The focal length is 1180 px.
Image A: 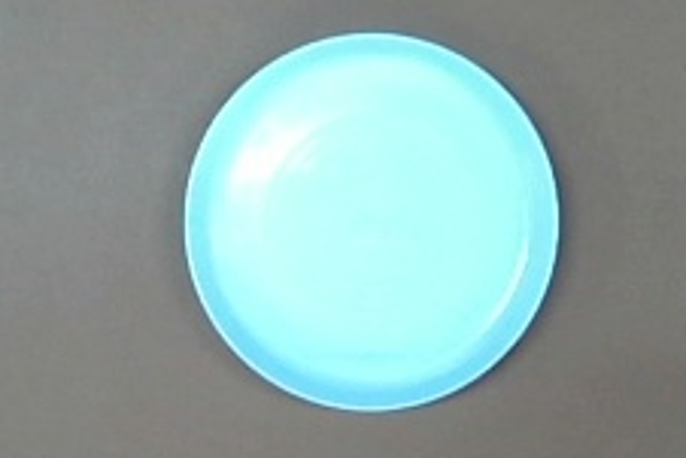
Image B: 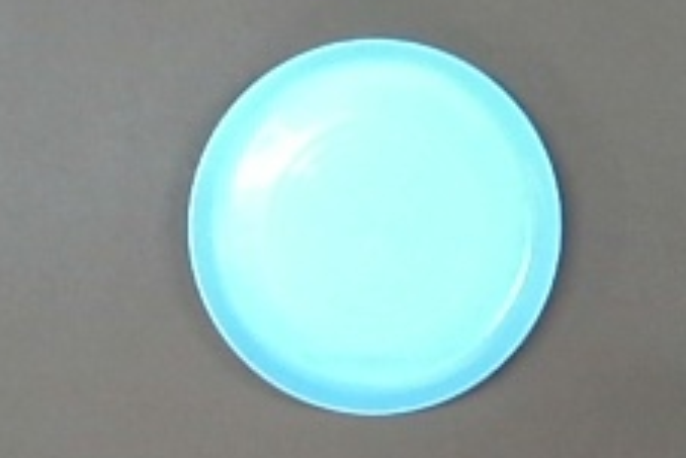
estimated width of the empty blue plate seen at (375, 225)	18.6 cm
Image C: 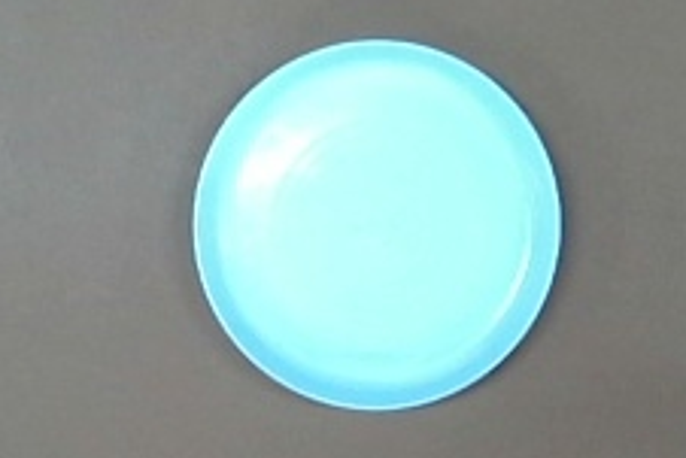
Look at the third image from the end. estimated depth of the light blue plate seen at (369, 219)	59.3 cm
